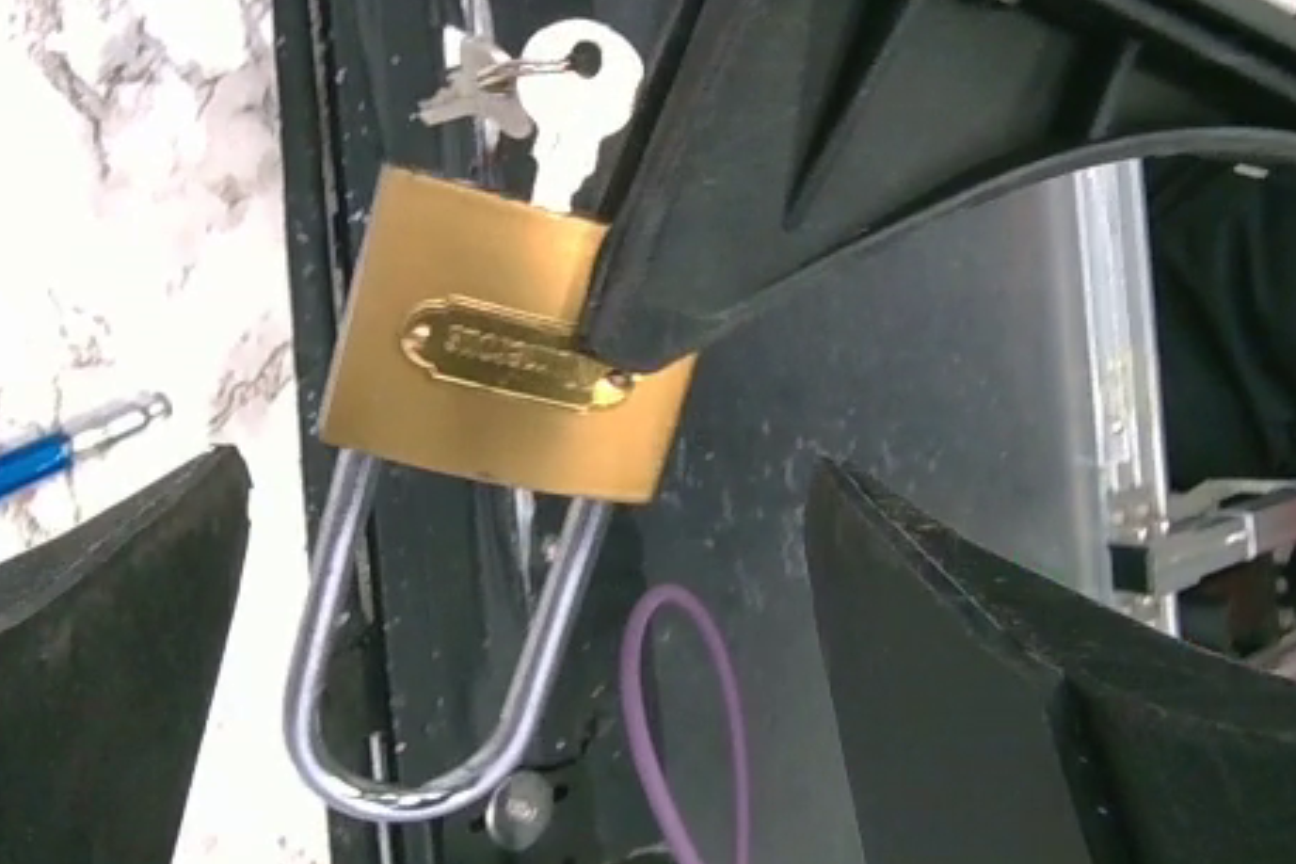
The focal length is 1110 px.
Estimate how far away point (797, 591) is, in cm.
53.6
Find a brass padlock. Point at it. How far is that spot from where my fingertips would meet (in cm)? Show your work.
Where the fingertips would meet: at (527, 489), depth ≈ 14.9 cm
Brass padlock: at (458, 376), depth ≈ 17.3 cm
Forward = object depth − fingertip depth = 17.3 − 14.9 = 2.4 cm
Right of the fingertips ≈ -1.2 cm
Down from the fingertips ≈ -1.4 cm
Distance = √(forward² + right² + down²) = √(2.4² + (-1.2)² + (-1.4)²) = 3.0 cm
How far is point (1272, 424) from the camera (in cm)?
87.3
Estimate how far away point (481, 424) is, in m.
0.175
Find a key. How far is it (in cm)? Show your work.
Pixel: (577, 108)
Edge pixels: (529, 115), (628, 115)
Apparent size = 628 − 529 = 99 px
True size ≈ 1.6 cm
Depth = focal length × true size / apparent size = 1110 × 1.6 / 99 = 17.9 cm
